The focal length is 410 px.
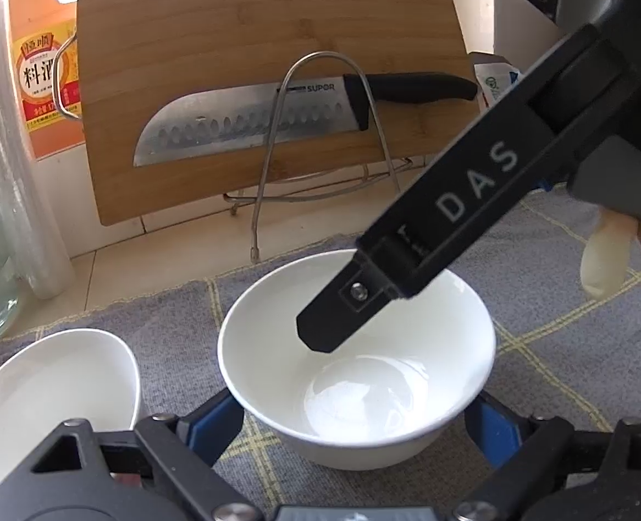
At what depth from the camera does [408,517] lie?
0.185 feet

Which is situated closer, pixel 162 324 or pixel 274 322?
pixel 274 322

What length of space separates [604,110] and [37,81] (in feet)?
1.355

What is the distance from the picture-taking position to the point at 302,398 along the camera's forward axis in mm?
172

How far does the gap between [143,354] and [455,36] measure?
1.291 ft

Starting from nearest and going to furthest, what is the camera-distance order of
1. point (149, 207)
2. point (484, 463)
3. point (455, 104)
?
point (484, 463) → point (149, 207) → point (455, 104)

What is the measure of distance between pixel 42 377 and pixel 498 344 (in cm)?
25.1

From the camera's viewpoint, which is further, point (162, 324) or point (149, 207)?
point (149, 207)

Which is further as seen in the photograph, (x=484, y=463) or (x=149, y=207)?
(x=149, y=207)

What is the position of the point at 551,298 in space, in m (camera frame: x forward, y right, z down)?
(0.250, 0.158, 0.024)

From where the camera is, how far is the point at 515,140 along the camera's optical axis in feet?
0.241

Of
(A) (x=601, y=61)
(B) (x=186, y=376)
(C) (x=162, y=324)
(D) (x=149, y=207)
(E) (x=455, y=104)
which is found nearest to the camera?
(A) (x=601, y=61)

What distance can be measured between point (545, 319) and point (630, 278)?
11.1 cm

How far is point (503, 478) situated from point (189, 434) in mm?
79

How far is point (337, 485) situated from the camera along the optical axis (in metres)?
0.158

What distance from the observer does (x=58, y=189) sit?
33.5cm

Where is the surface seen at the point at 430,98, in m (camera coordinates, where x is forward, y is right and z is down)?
(0.336, 0.095, -0.145)

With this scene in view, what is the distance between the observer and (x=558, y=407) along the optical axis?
0.175m

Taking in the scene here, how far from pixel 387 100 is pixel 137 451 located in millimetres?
322

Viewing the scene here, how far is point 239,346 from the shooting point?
6.22 inches

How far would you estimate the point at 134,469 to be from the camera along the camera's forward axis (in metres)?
0.086

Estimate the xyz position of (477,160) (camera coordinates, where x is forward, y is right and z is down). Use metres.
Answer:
(0.076, 0.031, -0.020)

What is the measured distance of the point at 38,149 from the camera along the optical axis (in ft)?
1.022
